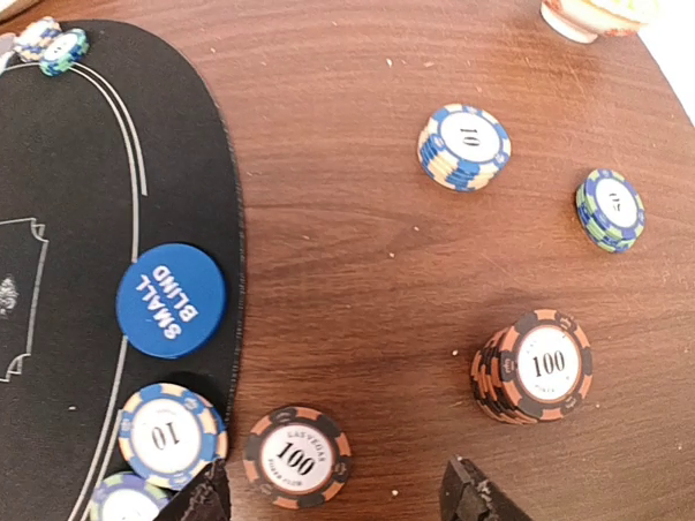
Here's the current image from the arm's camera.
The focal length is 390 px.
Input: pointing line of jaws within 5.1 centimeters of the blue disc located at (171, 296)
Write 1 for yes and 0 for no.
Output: 0
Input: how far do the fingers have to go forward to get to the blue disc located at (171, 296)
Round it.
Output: 7 centimeters
